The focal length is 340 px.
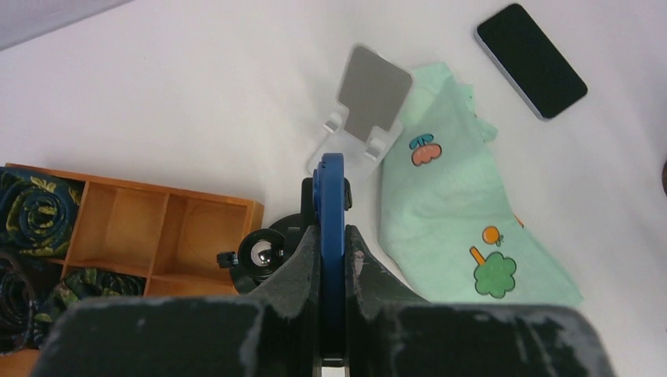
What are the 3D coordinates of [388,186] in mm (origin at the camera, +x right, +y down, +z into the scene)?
(55, -4, 373)

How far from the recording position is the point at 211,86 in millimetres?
412

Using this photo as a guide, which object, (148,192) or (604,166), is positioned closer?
(148,192)

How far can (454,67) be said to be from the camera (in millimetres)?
416

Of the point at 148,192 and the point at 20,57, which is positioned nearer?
the point at 148,192

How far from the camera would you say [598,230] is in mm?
385

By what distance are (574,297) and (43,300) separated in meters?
0.529

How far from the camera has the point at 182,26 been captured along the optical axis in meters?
0.425

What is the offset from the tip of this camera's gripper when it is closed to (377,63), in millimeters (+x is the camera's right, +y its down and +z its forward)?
(35, -127, 140)

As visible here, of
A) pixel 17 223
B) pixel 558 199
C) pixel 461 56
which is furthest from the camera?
pixel 461 56

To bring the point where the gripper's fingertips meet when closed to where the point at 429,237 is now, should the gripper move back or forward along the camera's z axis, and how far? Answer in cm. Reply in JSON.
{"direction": "forward", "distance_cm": 21.9}

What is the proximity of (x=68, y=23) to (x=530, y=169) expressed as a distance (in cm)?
59.7

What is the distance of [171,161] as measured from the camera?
398 mm

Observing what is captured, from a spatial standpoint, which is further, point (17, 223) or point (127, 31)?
point (127, 31)

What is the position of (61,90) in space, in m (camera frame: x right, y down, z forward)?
(-0.340, -0.122, 0.412)

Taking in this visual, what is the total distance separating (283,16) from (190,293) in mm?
352

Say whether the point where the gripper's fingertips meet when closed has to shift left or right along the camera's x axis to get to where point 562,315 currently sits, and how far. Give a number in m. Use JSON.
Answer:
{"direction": "right", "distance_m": 0.025}

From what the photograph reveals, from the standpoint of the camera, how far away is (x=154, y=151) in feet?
1.312

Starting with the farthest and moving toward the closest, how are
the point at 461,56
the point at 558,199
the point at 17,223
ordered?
1. the point at 461,56
2. the point at 558,199
3. the point at 17,223

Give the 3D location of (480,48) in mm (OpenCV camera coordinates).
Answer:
(177, -177, 420)

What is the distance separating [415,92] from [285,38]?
0.176 metres

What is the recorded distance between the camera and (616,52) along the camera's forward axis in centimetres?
41.9

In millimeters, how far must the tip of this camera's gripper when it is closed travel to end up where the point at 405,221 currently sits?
223

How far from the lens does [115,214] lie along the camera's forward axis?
0.385m

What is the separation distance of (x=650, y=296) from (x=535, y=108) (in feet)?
0.803

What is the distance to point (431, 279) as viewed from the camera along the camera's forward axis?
1.201 ft

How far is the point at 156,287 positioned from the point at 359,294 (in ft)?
1.102
